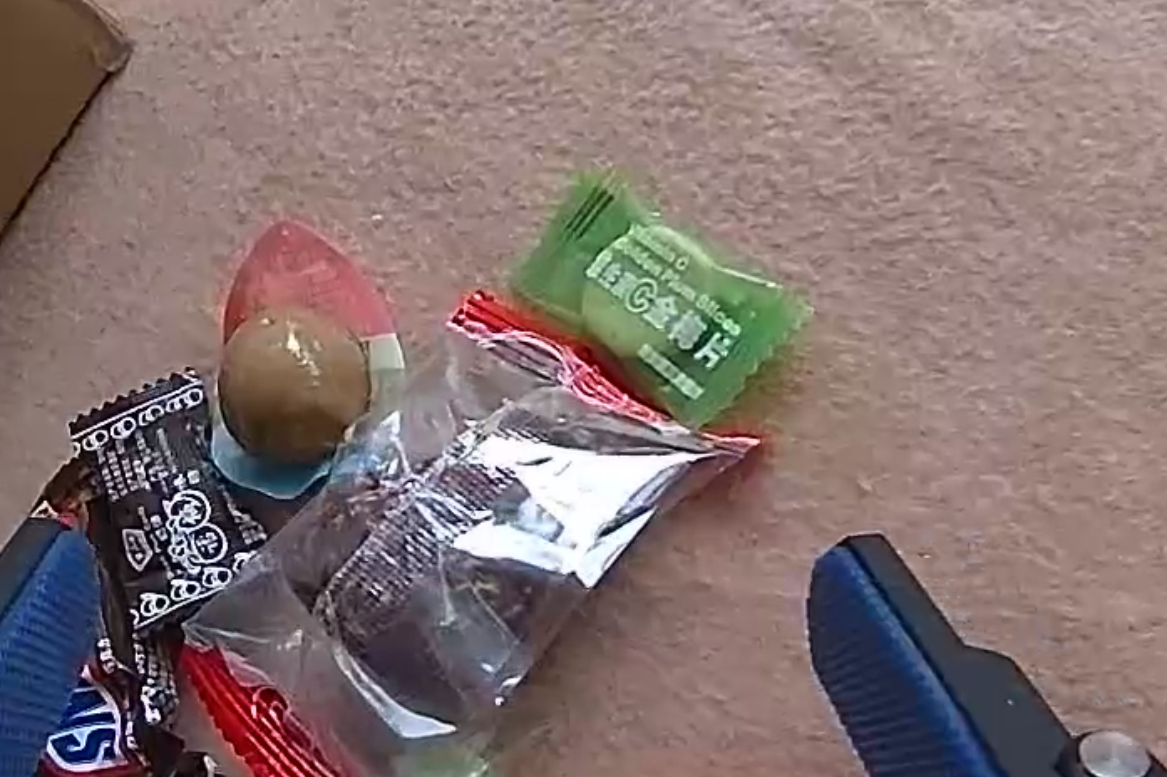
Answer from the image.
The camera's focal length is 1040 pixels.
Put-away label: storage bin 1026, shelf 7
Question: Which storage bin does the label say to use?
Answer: The label says to use storage bin 1026.

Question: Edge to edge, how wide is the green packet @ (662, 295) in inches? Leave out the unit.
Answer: 0.9

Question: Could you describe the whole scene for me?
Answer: A small pile of wrapped snacks lies on a pinkish-beige, carpet-like surface, including a green packet, a clear wrapper with red ends and dark contents, and a black wrapper with white print. A shiny brown ball sits against a red, white and blue piece of packaging. Two blue and black gripper jaws reach in from the bottom, and a brown cardboard-like corner shows at the upper left.

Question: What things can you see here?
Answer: Wrapped snacks, a brown ball, gripper jaws, a cardboard corner

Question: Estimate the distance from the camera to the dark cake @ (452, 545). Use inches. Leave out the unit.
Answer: 5.1

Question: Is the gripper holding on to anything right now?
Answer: No, its jaws are open and nothing is gripped between them.

